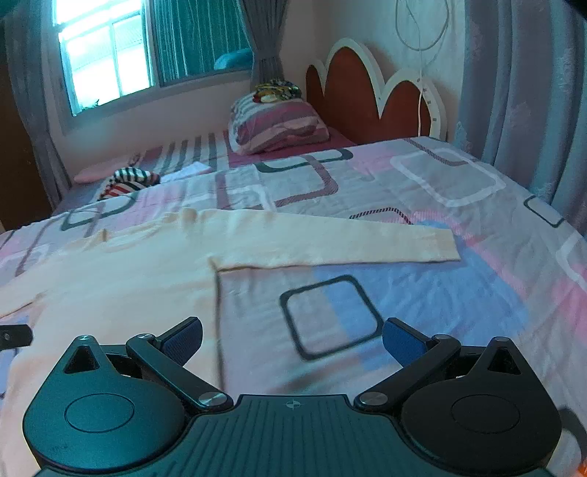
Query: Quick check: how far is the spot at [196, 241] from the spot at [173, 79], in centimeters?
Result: Around 199.8cm, point to point.
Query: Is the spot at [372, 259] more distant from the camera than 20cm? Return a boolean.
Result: True
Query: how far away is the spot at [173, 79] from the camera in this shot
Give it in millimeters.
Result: The depth is 1693mm.
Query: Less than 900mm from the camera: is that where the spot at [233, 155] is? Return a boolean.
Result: False
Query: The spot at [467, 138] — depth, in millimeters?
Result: Roughly 688mm.
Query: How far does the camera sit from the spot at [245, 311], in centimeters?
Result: Depth: 33.8cm.
